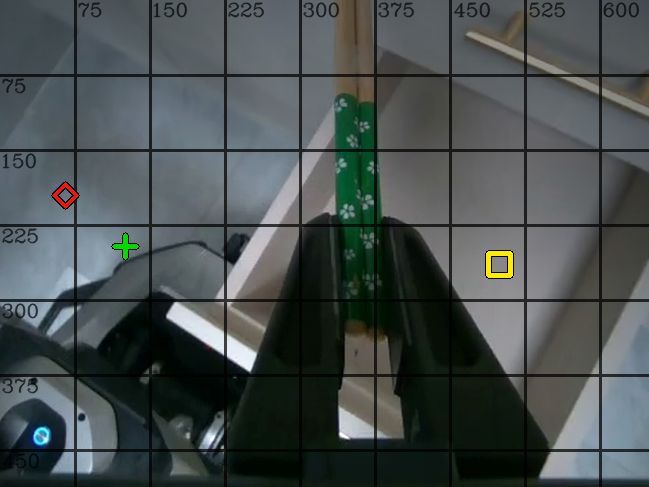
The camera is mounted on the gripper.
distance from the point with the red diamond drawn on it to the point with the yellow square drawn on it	96.9 cm.
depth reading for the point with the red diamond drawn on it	103.7 cm.
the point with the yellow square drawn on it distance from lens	55.1 cm.
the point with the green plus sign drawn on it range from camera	100.3 cm.
